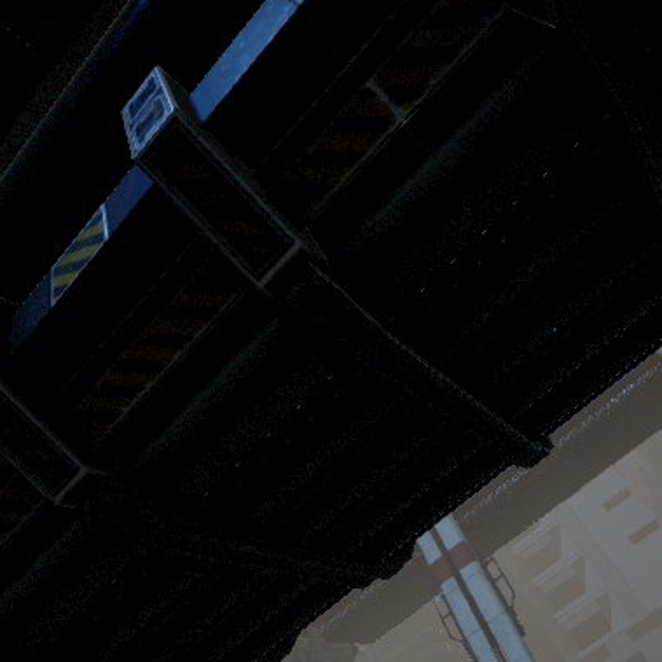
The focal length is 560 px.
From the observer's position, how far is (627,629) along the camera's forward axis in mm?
72610

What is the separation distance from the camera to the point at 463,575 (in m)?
24.2

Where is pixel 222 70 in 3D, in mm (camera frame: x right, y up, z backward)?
(-410, 996, -2315)

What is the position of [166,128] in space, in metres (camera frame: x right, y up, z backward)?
(-0.57, 0.70, -2.10)

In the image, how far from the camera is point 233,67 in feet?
7.40

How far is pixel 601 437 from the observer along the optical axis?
25487 millimetres

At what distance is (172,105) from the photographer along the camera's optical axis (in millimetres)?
2118

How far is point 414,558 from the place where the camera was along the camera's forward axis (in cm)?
2768

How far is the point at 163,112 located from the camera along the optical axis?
7.05 feet

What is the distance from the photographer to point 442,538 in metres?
25.7

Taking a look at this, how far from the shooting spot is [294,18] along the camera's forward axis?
6.91 feet
